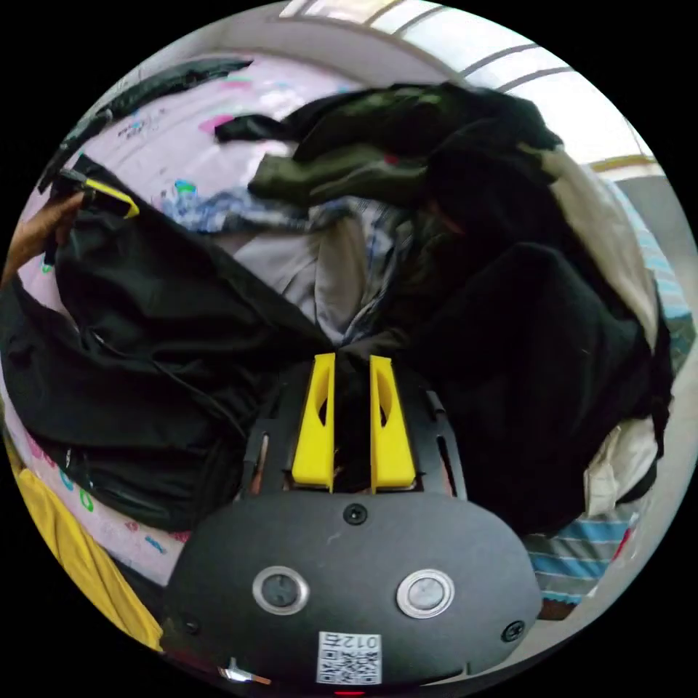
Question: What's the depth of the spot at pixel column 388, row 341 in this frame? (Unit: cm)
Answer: about 24 centimetres

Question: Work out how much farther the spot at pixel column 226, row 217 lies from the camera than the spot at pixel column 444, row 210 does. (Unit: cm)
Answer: about 5 centimetres

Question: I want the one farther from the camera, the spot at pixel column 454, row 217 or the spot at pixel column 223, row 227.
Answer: the spot at pixel column 223, row 227

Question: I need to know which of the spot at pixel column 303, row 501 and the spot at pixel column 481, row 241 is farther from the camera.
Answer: the spot at pixel column 481, row 241

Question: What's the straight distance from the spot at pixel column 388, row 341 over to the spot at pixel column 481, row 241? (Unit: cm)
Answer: about 15 centimetres

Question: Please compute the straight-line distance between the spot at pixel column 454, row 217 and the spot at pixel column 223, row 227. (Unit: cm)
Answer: about 32 centimetres

